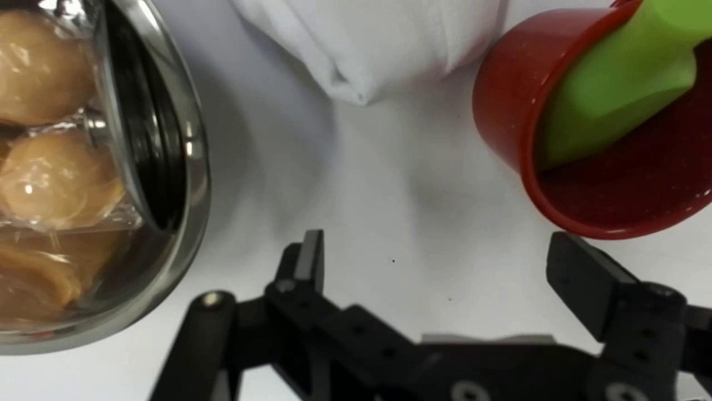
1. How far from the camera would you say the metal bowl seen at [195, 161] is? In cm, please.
16.5 cm
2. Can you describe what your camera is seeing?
My black gripper is over a white surface with a shiny metal container of plastic-wrapped brownish items on the left, a white cloth at the top, and a red cup holding a green object on the right.
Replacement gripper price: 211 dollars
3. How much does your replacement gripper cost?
It costs 211 dollars.
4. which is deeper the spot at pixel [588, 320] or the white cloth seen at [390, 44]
the white cloth seen at [390, 44]
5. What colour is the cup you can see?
The cup is red.
